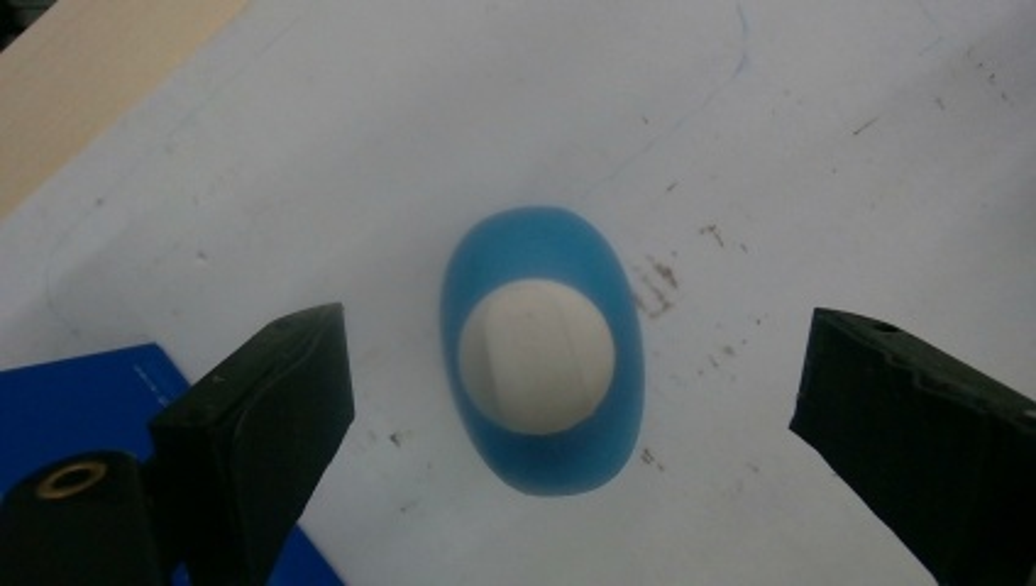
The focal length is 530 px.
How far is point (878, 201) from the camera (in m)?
0.28
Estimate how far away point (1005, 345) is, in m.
0.28
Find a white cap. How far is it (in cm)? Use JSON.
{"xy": [533, 357], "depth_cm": 10.9}
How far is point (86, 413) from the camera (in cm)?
24.0
